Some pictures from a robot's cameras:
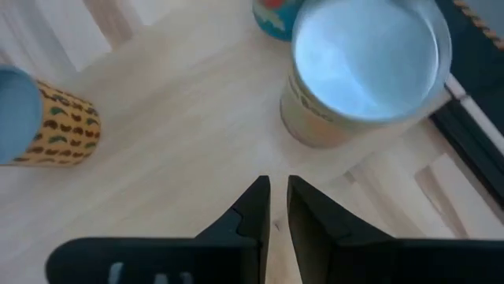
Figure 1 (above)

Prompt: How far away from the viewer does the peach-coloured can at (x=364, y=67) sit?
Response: 11.1 cm

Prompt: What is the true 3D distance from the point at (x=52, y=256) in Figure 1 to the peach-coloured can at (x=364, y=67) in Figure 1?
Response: 11.8 cm

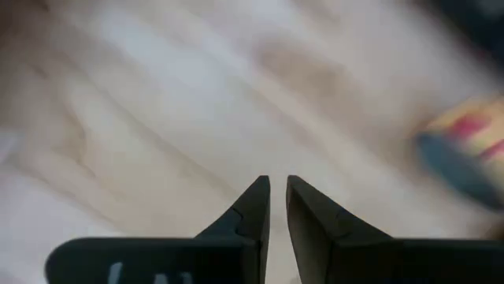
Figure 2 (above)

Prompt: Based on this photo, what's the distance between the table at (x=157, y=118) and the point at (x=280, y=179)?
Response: 9.4 cm

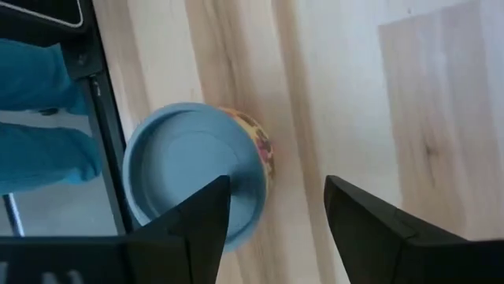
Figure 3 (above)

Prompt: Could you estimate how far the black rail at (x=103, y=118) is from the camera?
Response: 15.1 cm

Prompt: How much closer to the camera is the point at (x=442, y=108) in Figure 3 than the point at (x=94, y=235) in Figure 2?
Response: 7.2 cm

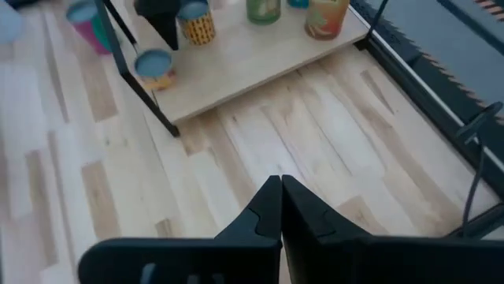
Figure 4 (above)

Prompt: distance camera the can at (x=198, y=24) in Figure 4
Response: 43.8 cm

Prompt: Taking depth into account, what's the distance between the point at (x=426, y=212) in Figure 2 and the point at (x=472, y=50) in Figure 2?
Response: 11.9 cm

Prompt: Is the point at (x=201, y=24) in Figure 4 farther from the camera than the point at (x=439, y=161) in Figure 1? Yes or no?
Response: yes

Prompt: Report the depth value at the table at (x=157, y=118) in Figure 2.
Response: 17.1 cm

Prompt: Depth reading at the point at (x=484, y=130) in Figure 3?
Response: 10.7 cm

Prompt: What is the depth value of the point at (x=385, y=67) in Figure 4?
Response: 48.6 cm

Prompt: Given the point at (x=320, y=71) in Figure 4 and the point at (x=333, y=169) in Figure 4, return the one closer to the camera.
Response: the point at (x=333, y=169) in Figure 4

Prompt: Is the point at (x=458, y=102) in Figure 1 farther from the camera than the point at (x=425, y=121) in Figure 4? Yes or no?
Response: no

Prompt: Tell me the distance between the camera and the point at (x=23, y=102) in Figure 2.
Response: 16.5 cm

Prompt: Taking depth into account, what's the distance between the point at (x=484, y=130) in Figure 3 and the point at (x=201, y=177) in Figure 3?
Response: 12.3 cm

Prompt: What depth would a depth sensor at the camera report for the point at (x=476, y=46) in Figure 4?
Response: 155.6 cm

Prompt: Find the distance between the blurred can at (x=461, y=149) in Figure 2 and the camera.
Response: 18.6 cm

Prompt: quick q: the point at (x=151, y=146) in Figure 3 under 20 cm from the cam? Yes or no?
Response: yes

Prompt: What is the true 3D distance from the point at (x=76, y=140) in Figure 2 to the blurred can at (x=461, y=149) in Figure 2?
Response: 27.4 cm

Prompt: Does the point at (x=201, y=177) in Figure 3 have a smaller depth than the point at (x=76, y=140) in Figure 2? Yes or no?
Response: yes

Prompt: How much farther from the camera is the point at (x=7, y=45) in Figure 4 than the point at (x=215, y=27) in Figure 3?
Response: 44.0 cm

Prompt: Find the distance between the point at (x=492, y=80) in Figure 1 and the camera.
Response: 24.4 cm

